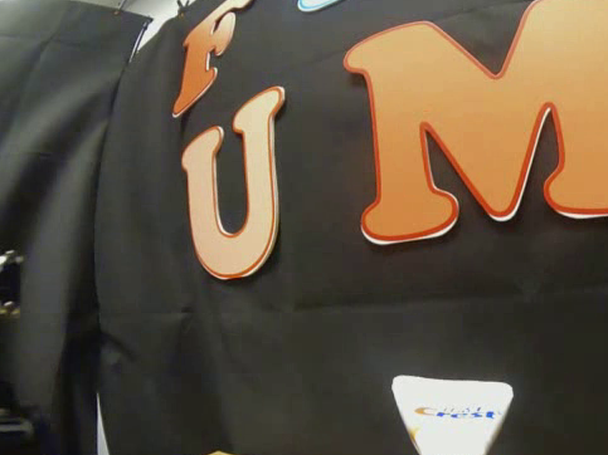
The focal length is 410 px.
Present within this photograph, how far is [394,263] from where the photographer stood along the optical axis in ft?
1.423

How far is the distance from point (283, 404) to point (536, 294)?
1.351ft

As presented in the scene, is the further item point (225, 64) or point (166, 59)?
point (166, 59)

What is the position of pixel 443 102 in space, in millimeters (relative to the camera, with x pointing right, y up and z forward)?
(137, 157, 399)

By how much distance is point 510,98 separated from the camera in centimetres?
34.9

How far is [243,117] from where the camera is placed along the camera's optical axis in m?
0.642

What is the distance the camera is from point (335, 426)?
0.495m

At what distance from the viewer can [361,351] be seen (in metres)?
0.463

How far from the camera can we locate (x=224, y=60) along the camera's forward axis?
2.412 feet

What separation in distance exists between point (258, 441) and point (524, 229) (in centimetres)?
57.0

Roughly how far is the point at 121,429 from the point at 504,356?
2.742ft

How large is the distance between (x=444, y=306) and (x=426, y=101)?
0.838 feet

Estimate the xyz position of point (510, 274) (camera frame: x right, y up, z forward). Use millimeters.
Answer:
(195, -48, 346)

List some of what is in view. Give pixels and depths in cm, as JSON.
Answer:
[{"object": "white toothpaste tube", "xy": [452, 434], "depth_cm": 12.3}]

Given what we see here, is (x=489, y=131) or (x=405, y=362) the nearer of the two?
(x=489, y=131)

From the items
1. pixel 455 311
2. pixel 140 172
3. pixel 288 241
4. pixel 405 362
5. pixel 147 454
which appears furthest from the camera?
pixel 140 172

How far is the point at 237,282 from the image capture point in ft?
2.058

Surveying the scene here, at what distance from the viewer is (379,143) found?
0.451 m
